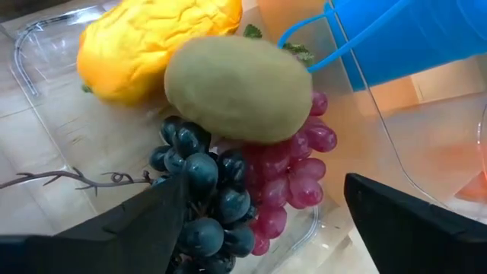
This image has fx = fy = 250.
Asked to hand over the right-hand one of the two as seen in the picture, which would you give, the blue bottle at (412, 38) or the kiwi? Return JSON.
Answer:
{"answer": "the blue bottle"}
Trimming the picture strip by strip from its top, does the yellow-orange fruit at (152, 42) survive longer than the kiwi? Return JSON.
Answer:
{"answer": "no"}
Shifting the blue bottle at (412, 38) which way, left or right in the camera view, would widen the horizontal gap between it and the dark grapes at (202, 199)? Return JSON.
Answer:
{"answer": "right"}
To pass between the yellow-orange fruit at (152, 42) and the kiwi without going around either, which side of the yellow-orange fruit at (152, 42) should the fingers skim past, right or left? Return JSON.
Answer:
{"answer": "right"}
